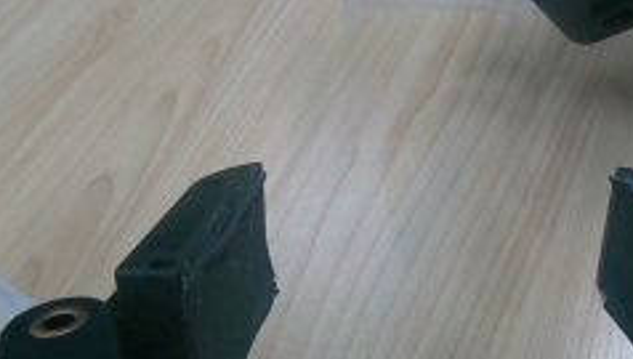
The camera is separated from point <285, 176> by 23 cm.
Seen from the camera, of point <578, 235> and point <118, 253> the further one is point <118, 253>.
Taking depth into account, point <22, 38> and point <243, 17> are 12 cm apart.
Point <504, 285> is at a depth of 19 cm.
